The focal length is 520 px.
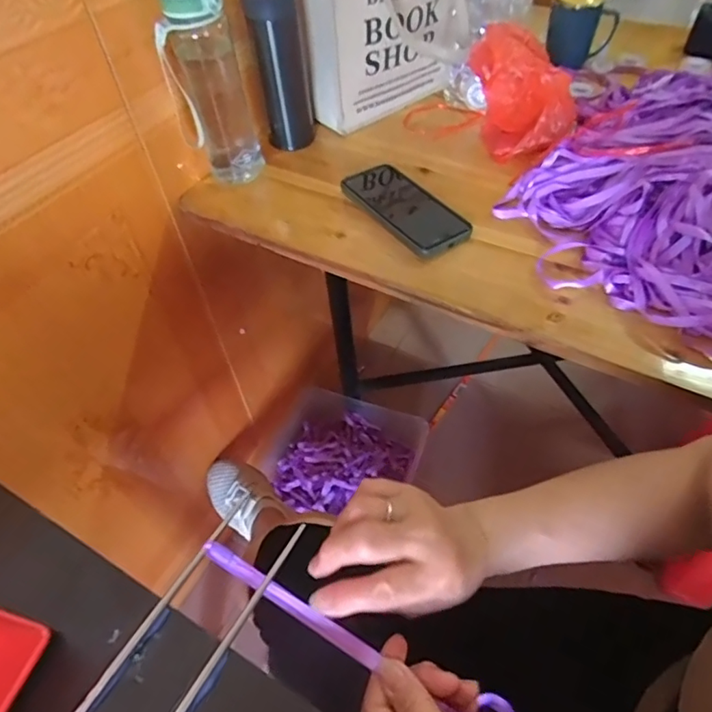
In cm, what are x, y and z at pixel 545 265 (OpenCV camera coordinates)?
(20.2, -9.6, 54.2)

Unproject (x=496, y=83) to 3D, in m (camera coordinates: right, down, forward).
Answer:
(0.190, -0.367, 0.674)

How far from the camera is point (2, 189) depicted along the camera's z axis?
1.573 feet

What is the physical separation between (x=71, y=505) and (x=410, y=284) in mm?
511

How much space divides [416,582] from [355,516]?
5.3 cm

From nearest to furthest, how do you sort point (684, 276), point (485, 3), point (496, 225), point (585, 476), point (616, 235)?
point (585, 476) → point (684, 276) → point (616, 235) → point (496, 225) → point (485, 3)

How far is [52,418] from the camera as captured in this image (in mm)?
622

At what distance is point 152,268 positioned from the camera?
0.669 metres

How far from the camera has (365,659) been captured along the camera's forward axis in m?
0.341

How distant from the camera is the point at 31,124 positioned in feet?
1.572

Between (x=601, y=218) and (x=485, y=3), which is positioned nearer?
(x=601, y=218)

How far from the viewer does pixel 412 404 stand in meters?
1.427

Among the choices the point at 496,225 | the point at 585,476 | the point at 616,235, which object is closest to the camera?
the point at 585,476

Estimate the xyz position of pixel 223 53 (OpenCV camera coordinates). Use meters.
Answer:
(-0.151, -0.347, 0.589)

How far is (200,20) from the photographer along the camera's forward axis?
0.524 meters

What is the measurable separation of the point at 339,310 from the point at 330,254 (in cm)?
39.2

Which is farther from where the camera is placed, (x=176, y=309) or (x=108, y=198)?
(x=176, y=309)

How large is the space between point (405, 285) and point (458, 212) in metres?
0.131

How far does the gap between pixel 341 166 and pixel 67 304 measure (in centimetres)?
36.2

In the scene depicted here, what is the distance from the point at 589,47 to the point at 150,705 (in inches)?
39.80

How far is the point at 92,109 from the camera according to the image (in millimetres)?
524

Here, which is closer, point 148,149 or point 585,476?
point 585,476

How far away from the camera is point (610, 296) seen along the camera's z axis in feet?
1.643
